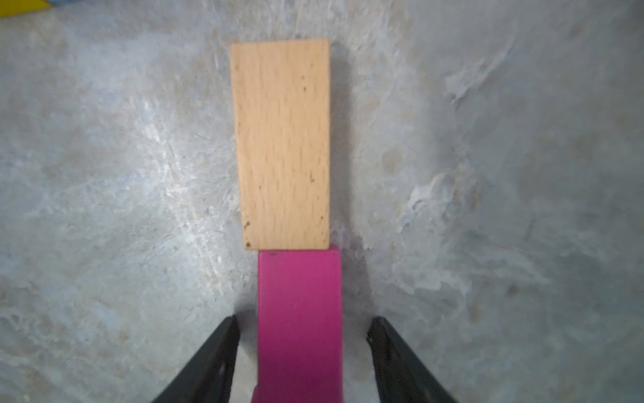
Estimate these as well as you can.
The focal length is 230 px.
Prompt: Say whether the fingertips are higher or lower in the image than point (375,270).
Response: lower

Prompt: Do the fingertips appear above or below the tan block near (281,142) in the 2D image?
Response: below

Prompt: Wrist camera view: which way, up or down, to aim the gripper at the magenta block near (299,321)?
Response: up

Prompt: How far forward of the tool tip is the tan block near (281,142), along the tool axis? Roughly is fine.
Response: roughly 1 cm

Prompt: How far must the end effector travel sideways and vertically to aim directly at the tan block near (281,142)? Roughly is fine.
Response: left by 1 cm, then up by 7 cm

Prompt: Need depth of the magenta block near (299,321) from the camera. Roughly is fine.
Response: roughly 8 cm

